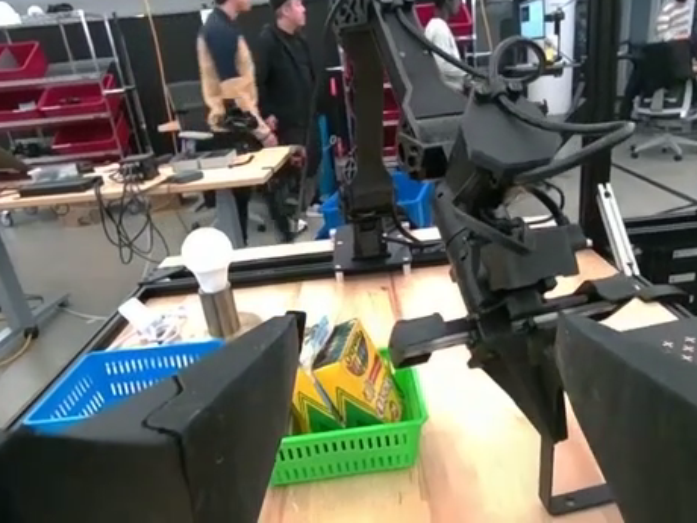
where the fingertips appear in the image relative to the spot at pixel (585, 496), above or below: above
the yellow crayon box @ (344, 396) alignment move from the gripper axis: left 4.6cm and down 18.9cm
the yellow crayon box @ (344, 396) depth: 39.8cm
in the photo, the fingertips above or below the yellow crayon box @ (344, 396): above
